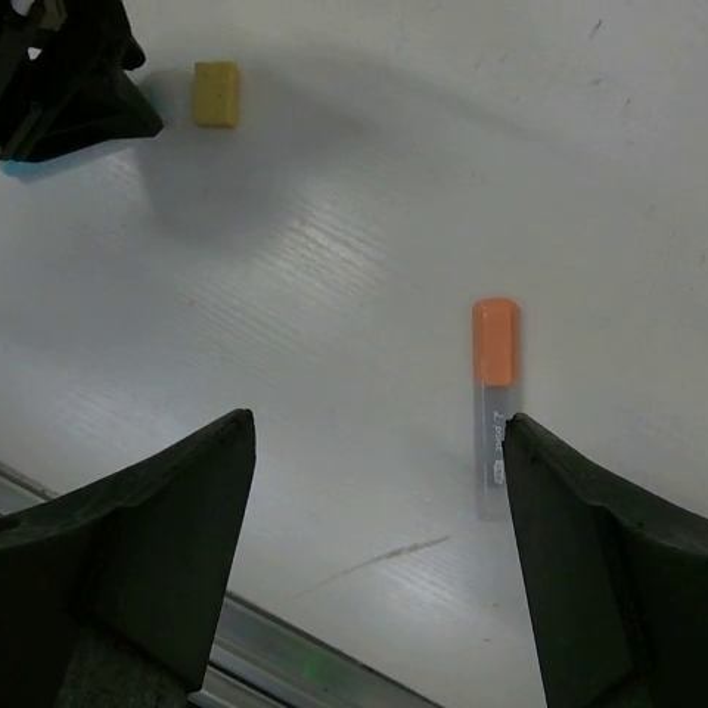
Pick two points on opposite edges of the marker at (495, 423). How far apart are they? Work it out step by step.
Physical size ≈ 12.1 cm
Endpoints: (495, 298), (495, 519)
Apparent size = 519 − 298 = 221 px
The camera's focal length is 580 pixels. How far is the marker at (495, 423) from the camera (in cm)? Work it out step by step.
Distance from the camera = focal length × physical size / apparent size = 580 × 12.1 / 221 = 31.8 cm
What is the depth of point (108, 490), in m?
0.093
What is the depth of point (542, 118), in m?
0.310
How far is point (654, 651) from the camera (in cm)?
6.3
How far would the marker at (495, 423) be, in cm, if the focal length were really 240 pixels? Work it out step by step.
Distance from the camera = focal length × physical size / apparent size = 240 × 12.1 / 221 = 13.1 cm
